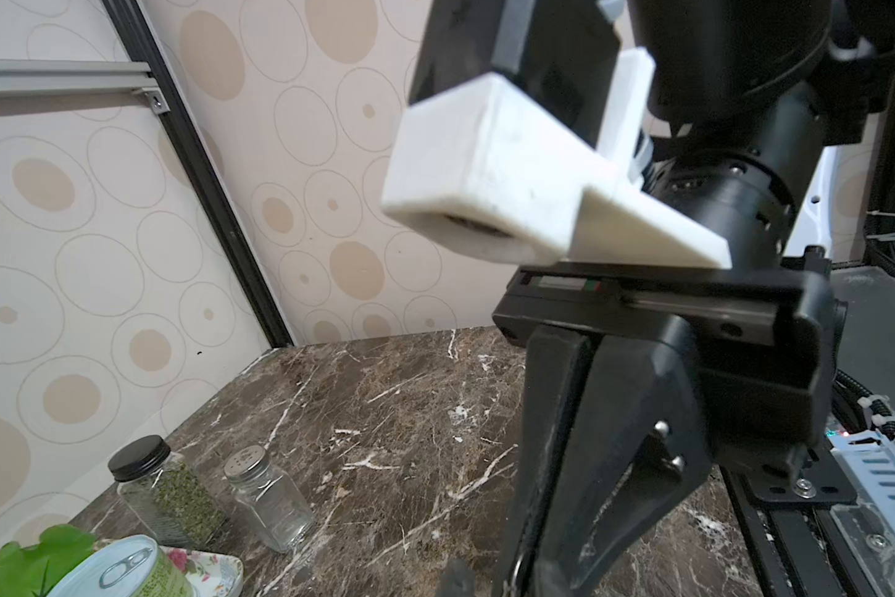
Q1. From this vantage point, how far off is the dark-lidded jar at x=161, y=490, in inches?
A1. 14.5 inches

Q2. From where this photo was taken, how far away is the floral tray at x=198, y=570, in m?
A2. 0.374 meters

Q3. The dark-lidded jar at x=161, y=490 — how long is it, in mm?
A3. 112 millimeters

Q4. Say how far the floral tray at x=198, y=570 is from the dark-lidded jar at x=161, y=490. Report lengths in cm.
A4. 7.5 centimeters

